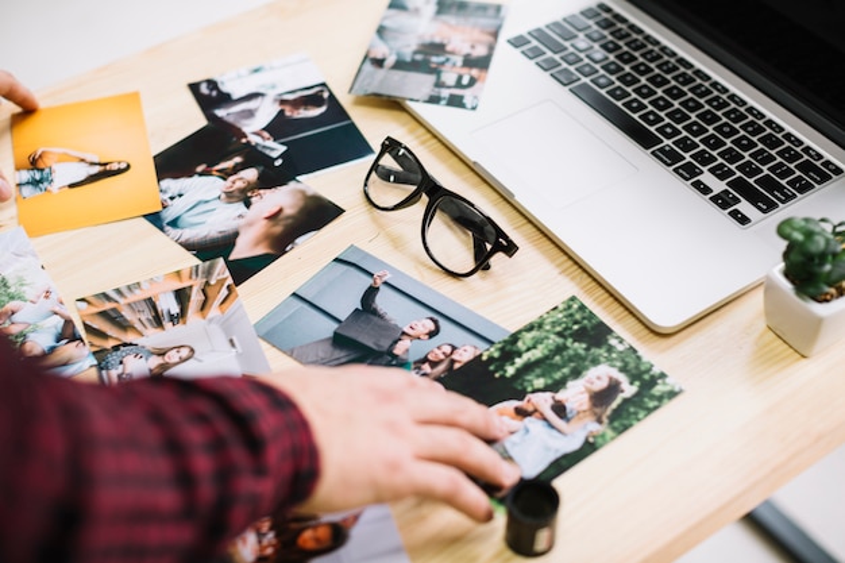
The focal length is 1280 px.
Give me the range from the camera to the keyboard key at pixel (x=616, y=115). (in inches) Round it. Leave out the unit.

37

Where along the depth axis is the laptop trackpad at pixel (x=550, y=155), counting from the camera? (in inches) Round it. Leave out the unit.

36

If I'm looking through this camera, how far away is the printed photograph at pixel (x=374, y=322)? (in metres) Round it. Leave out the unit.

0.85

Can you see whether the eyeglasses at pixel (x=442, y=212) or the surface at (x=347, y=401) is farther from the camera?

eyeglasses at pixel (x=442, y=212)

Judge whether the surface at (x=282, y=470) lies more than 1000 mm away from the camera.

No

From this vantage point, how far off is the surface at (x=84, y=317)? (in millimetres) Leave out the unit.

865

